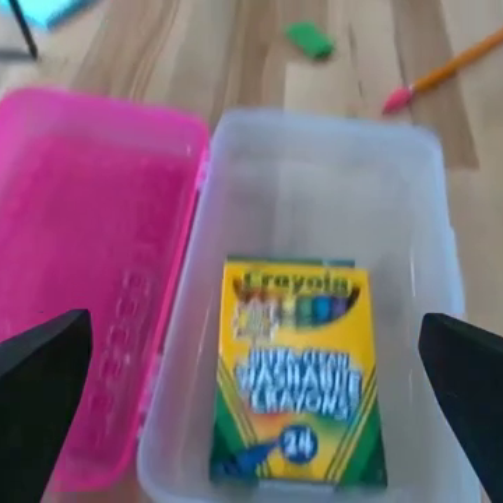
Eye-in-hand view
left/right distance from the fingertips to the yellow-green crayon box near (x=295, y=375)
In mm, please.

19 mm to the right

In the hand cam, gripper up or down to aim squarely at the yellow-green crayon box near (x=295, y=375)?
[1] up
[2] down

[2]

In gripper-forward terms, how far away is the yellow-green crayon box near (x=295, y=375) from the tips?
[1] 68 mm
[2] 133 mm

[1]

